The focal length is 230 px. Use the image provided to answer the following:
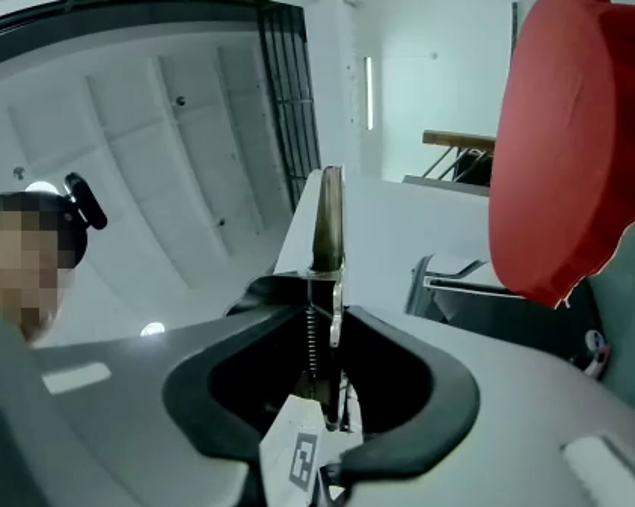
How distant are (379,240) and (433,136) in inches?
63.83

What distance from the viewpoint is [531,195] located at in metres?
0.518

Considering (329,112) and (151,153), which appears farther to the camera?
(151,153)

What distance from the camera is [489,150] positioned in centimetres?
203.7

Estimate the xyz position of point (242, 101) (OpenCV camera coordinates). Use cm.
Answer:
(-212.0, -397.7, 509.7)

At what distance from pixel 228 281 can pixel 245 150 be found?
391.5 centimetres

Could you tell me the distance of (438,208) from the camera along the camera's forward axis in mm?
1399

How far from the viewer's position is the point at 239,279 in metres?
6.887

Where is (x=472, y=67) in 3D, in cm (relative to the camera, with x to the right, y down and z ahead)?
(234.1, -263.4, 220.3)

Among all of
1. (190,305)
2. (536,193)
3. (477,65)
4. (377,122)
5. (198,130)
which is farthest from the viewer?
(190,305)

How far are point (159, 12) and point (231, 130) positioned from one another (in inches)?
135.45

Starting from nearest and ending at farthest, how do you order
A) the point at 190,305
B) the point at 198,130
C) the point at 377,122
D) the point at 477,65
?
the point at 477,65 → the point at 377,122 → the point at 198,130 → the point at 190,305

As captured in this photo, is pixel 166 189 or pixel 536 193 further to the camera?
pixel 166 189

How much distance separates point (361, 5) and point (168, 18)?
322.2 centimetres

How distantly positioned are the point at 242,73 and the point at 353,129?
395.4 cm

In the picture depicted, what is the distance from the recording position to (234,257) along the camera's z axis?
23.658ft

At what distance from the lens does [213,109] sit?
4.591 metres

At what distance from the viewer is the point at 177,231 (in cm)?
526.8

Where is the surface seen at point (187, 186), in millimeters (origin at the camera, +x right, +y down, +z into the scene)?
(-3213, -1515, 5026)

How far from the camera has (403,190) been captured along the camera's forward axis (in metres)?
1.474

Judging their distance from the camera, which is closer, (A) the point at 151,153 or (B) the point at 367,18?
(B) the point at 367,18

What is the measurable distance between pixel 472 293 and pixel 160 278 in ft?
20.980

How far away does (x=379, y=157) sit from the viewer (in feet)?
13.485
